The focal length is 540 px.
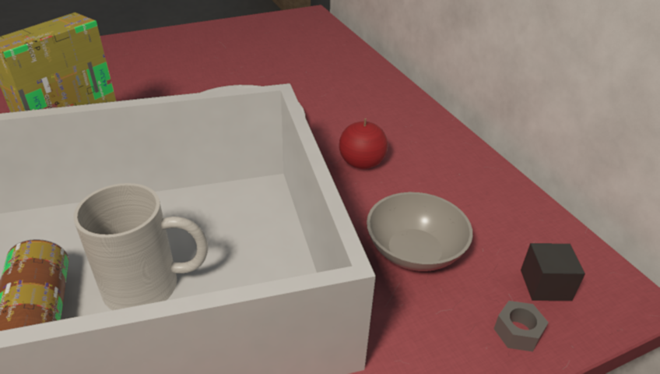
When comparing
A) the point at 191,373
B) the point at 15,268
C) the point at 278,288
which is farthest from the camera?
the point at 15,268

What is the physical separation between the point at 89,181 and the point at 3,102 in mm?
307

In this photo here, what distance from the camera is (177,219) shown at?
47.8 cm

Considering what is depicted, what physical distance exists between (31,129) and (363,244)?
14.39 inches

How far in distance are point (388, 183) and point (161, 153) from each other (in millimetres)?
273

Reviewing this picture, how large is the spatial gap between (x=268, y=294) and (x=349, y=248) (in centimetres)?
7.5

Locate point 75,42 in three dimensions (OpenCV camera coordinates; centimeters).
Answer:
(-27.4, -15.6, 58.2)

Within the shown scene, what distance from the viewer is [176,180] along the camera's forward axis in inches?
25.21

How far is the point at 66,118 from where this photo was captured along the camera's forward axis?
55.7cm

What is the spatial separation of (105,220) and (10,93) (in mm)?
190

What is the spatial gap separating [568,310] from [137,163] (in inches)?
18.97

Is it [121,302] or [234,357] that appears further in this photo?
[121,302]

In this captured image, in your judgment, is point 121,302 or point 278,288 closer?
point 278,288

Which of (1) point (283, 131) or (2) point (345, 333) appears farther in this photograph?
(1) point (283, 131)

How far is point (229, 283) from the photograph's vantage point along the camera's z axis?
1.755 feet

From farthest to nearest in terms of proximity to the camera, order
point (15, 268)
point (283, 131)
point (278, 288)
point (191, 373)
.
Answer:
point (283, 131) > point (15, 268) > point (191, 373) > point (278, 288)

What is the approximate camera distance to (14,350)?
0.34 meters

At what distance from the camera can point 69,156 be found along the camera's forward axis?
1.918 feet

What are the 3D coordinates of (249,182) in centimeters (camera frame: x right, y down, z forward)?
(-9.9, -0.5, 66.0)

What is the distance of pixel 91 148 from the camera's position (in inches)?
23.06

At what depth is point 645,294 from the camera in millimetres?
542

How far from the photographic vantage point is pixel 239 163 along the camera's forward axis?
0.65 m

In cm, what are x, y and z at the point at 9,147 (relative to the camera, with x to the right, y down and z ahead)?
(-33.3, -4.1, 56.1)
